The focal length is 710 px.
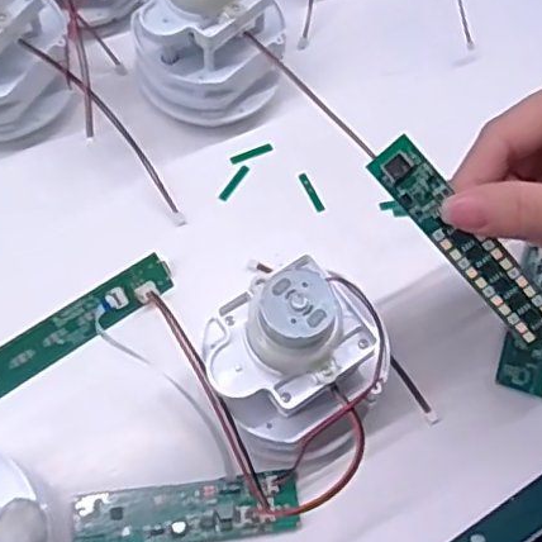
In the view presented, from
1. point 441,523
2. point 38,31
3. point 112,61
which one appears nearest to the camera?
point 441,523

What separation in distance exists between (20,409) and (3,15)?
0.159 meters

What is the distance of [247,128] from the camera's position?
1.150ft

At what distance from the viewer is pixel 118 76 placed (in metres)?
0.361

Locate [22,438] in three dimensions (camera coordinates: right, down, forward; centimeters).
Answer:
(-9.5, 6.4, 28.4)

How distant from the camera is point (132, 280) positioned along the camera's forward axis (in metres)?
0.307

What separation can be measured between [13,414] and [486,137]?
20.8 centimetres

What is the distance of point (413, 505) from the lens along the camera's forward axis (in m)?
0.284

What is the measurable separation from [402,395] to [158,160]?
157 millimetres

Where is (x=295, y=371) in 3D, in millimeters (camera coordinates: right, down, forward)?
(9, 34, 239)

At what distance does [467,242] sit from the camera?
0.239 m

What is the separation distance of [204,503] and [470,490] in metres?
0.106

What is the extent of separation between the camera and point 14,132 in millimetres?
333

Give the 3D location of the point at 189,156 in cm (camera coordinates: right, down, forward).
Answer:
(-3.9, -5.6, 34.4)

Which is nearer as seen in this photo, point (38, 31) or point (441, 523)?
point (441, 523)

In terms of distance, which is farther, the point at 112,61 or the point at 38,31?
the point at 112,61

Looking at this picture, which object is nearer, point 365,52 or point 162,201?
point 162,201

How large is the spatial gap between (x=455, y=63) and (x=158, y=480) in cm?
26.0

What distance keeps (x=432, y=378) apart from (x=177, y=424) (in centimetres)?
10.8

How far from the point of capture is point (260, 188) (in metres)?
0.339

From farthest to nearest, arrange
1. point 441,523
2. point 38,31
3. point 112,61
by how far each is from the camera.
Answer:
point 112,61, point 38,31, point 441,523

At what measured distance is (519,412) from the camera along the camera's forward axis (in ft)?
0.974

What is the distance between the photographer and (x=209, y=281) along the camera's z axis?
317mm
